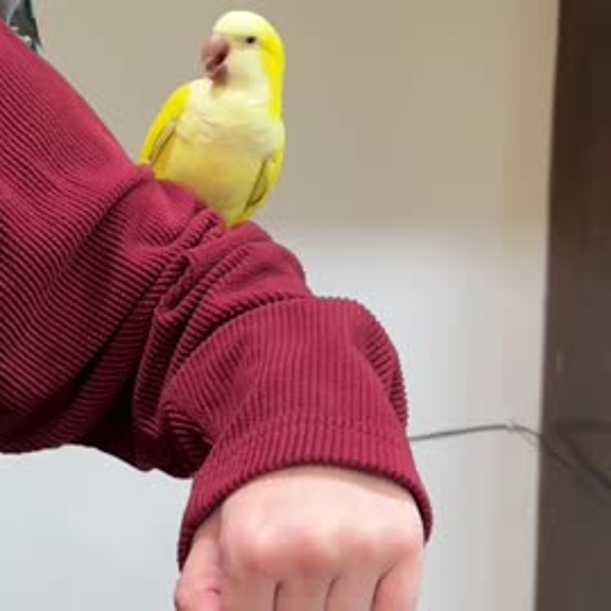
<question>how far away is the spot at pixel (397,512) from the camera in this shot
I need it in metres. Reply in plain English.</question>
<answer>The spot at pixel (397,512) sits 1.04 m from the camera.</answer>
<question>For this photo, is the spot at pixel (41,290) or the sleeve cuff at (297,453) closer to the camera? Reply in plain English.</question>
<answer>Of the spot at pixel (41,290) and the sleeve cuff at (297,453), nearest the camera position is the sleeve cuff at (297,453).</answer>
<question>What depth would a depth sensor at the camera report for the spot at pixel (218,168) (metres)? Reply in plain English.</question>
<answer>From the lens, the spot at pixel (218,168) is about 1.38 m away.</answer>
